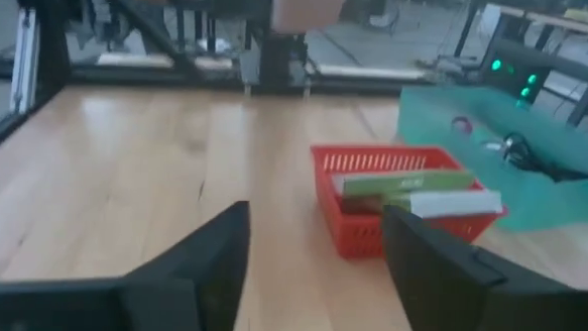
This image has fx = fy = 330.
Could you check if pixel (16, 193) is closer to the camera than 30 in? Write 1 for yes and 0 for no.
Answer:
1
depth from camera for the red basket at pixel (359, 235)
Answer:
25.7 cm.
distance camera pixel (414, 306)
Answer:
8.1 cm.
